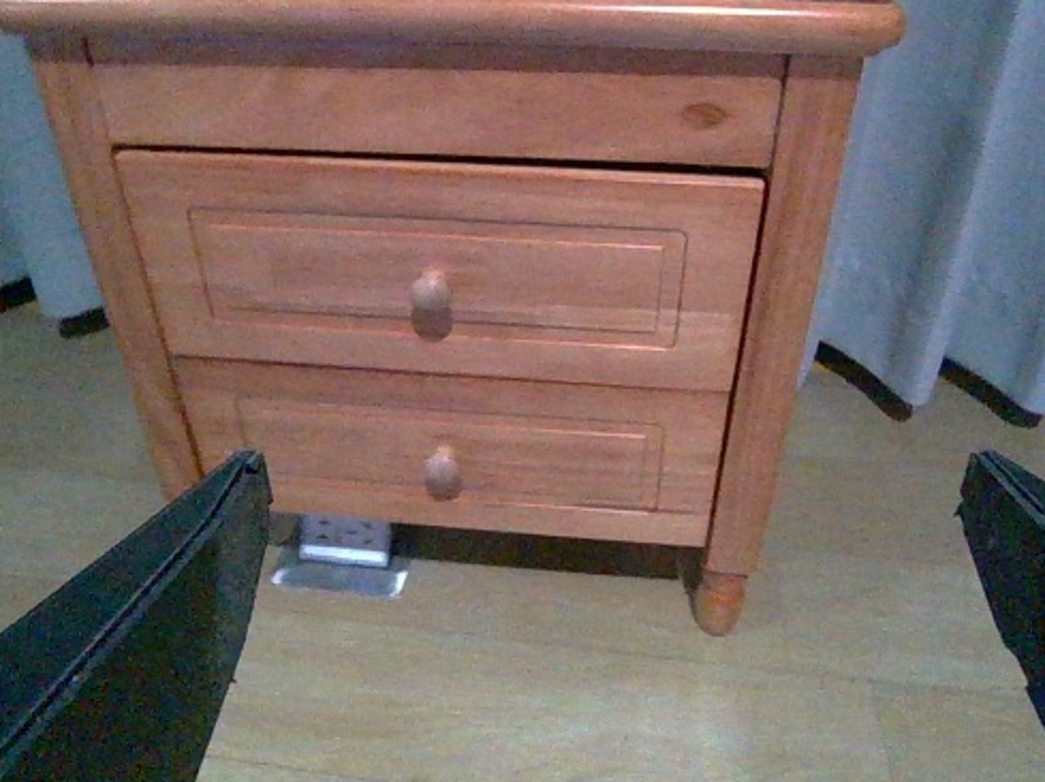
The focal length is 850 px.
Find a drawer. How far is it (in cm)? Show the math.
Pixel: (432, 270)
Edge pixels: (141, 253), (747, 285)
Size in pixels = sqrt((747 - 141)^2 + (285 - 253)^2) = 607 px
True size ≈ 37.0 cm
Depth = focal length * true size / size in pixels = 850 * 37.0 / 607 = 51.8 cm
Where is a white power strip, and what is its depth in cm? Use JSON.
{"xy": [347, 550], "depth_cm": 72.1}
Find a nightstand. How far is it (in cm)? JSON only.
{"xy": [798, 197], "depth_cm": 46.7}
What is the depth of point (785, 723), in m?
0.619
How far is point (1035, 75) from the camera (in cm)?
72.5
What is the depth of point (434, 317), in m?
0.525
